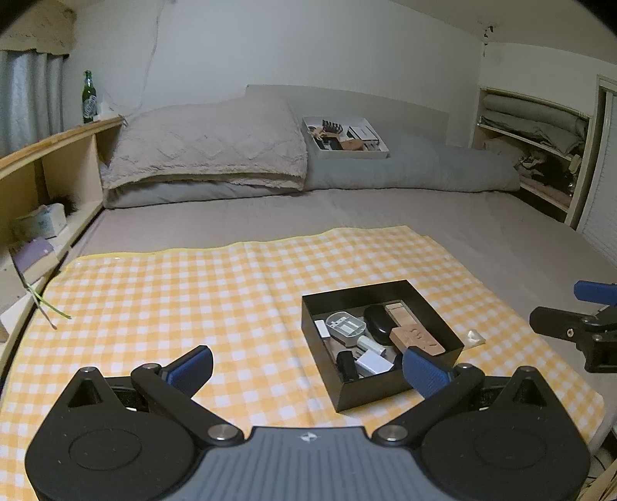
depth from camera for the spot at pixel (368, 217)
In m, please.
Approx. 0.892 m.
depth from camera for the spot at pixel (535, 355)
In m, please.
Approx. 0.429 m.
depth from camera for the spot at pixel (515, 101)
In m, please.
Approx. 1.088 m.
